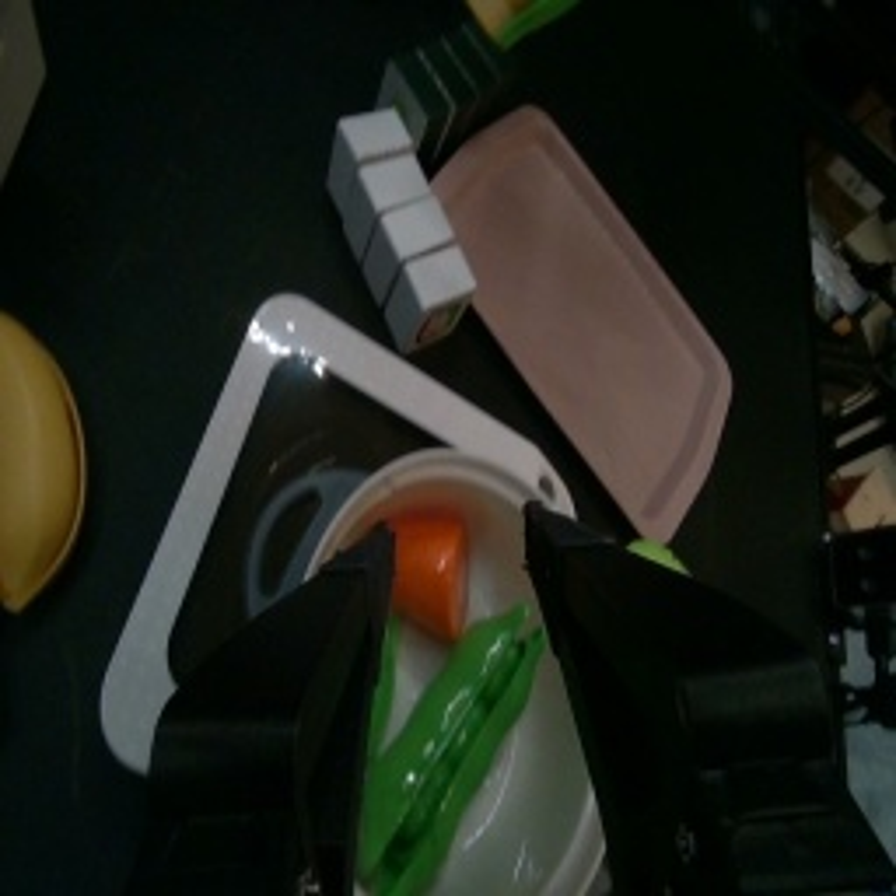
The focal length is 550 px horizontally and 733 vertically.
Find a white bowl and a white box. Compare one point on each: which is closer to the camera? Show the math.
White bowl: pixel (540, 771), depth ≈ 21.1 cm
White box: pixel (432, 295), depth ≈ 25.7 cm
Compare the depths: 21.1 < 25.7
Closer: white bowl
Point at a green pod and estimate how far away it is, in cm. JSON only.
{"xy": [470, 771], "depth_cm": 19.7}
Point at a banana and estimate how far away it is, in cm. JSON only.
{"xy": [43, 442], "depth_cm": 19.0}
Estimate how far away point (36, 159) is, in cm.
24.0
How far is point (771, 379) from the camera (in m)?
0.408
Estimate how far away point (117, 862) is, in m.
0.187
